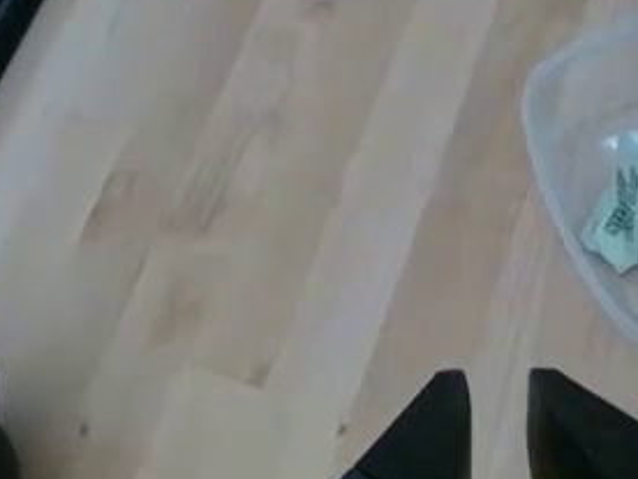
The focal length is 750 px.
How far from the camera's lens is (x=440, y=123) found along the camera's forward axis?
0.386m

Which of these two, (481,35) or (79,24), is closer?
(481,35)

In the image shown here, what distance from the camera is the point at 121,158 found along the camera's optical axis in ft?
1.479

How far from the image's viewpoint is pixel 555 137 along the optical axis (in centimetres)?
36.1

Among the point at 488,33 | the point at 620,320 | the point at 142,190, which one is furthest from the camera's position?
the point at 142,190

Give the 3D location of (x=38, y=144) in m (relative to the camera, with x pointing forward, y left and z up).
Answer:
(0.477, 0.166, 0.056)

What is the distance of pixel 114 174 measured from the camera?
0.448m

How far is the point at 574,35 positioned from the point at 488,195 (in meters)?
0.099

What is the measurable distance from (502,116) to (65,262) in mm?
252

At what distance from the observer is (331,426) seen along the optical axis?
34.8cm

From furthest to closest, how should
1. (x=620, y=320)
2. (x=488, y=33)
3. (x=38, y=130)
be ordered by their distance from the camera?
(x=38, y=130)
(x=488, y=33)
(x=620, y=320)

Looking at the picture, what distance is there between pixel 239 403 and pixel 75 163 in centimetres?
18.5

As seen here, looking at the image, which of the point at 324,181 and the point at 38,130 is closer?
the point at 324,181

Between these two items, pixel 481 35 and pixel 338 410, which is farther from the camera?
pixel 481 35

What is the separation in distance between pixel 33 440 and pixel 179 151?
0.171 metres

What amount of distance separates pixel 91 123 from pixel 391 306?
22.4 cm

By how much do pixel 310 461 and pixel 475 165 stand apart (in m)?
0.164

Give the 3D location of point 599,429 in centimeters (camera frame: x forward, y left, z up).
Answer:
(7.9, -3.1, -2.1)

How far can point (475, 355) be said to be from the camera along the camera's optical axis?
33.6cm

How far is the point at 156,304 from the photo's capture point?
407 millimetres

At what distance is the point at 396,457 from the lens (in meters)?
0.076

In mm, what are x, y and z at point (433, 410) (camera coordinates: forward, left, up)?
(88, -14, -20)

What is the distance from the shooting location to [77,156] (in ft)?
1.517
